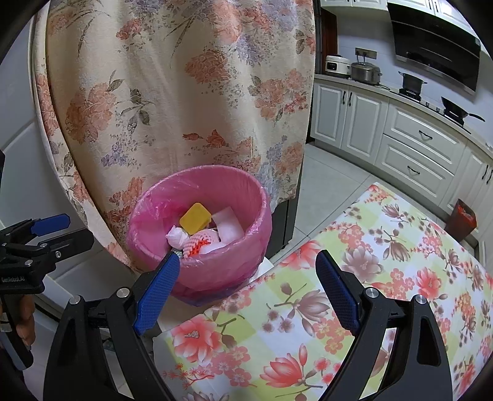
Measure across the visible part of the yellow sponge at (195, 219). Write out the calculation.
True size ~ 5.7 cm
Endpoints: (186, 211), (204, 228)
Apparent size = sqrt((204 - 186)**2 + (228 - 211)**2) = 25 px
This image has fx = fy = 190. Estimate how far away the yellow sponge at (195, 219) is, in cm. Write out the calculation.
Distance = focal length * true size / apparent size = 190 * 5.7 / 25 = 43.3 cm
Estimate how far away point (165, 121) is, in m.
0.318
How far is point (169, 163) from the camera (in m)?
0.371
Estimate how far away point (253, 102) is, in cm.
39.6
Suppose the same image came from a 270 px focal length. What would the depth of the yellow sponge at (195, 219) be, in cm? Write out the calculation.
Distance = focal length * true size / apparent size = 270 * 5.7 / 25 = 61.6 cm
